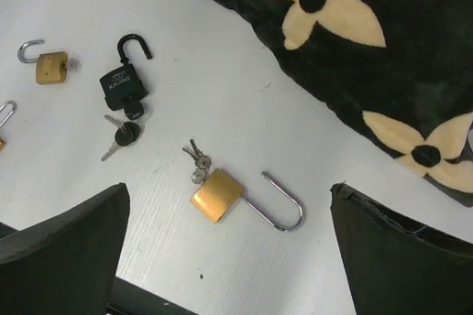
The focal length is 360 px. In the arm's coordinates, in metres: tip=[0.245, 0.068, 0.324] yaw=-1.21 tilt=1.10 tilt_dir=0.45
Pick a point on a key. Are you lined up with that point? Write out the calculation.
Key: pixel (128, 130)
Spot straight below the gripper: (271, 213)
Gap right in the image ~ -0.191 m
Gap up in the image ~ 0.113 m
Image right, in the arm's axes = (cos(yaw), sin(yaw)) = (cos(-1.21), sin(-1.21)) = (0.353, -0.936)
Image up, in the arm's axes = (-sin(yaw), cos(yaw)) = (0.936, 0.353)
Move = gap right * image right + gap up * image up = -0.191 * (0.353, -0.936) + 0.113 * (0.936, 0.353) = (0.038, 0.219) m
New position = tip + move = (0.245, 0.068) + (0.038, 0.219) = (0.283, 0.287) m
Distance to move = sqrt(0.038**2 + 0.219**2) = 0.222 m
Lined up (within 0.02 m)? 0.222 >= 0.02, so no
